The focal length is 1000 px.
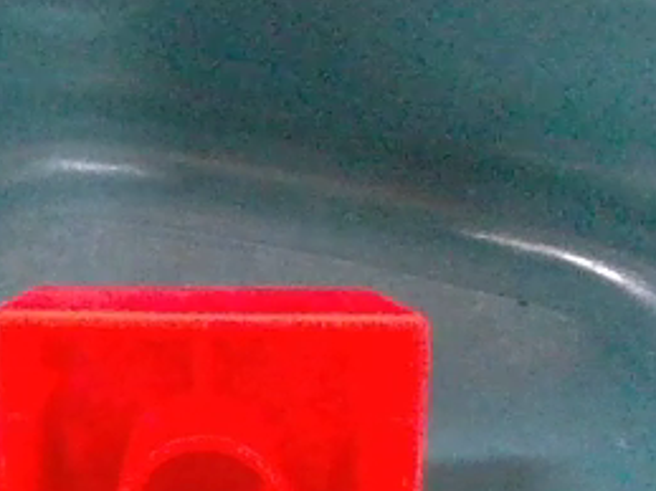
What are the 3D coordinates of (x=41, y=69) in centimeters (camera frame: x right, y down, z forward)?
(-3.5, -2.2, 11.9)

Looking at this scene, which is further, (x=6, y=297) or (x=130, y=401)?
(x=6, y=297)

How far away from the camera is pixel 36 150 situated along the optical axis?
0.452 ft

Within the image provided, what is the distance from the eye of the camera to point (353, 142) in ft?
0.450

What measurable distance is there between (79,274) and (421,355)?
8.5cm

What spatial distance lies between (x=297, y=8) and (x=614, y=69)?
33 mm

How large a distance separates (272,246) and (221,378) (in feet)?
0.261

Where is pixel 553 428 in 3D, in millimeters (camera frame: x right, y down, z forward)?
(32, 26, 147)

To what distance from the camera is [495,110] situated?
0.121 metres

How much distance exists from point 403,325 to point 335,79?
0.188 feet

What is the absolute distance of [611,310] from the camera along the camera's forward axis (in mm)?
149

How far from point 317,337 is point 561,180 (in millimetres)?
75

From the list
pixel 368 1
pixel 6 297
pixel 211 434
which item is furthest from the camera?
pixel 6 297

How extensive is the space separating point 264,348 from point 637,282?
0.093 m

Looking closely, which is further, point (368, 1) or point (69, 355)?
point (368, 1)

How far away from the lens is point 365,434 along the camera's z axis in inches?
2.69

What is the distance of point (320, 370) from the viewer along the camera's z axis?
68 millimetres

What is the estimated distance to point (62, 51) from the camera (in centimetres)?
11.6

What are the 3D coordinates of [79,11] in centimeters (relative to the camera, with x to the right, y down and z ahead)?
(-2.7, -2.6, 10.8)

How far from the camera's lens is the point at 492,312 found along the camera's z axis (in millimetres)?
149

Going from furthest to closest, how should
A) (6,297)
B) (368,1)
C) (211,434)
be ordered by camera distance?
(6,297), (368,1), (211,434)

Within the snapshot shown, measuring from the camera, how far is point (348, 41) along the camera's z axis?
111 mm
